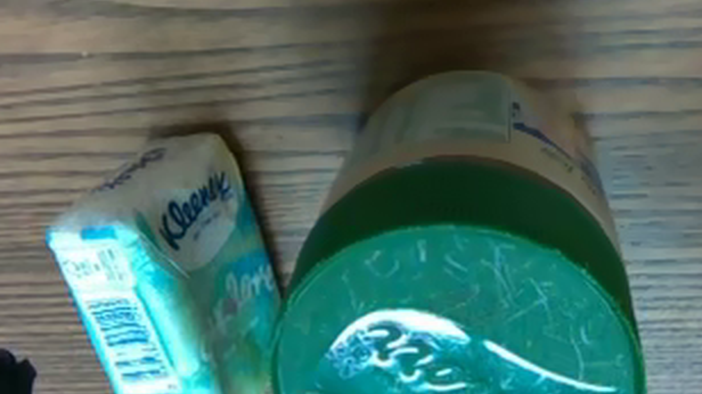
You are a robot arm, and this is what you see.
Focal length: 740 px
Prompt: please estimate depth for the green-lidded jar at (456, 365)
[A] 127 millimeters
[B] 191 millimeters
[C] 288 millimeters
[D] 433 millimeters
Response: [A]

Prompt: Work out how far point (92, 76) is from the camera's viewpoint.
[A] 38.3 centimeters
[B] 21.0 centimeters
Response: [B]

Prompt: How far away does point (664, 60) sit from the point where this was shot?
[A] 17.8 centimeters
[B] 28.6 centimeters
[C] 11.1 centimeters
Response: [A]

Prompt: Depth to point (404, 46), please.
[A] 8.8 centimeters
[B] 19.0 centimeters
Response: [B]

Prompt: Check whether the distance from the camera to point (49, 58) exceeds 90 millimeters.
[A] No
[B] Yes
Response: [B]

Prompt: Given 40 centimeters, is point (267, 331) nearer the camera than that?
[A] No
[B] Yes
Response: [B]

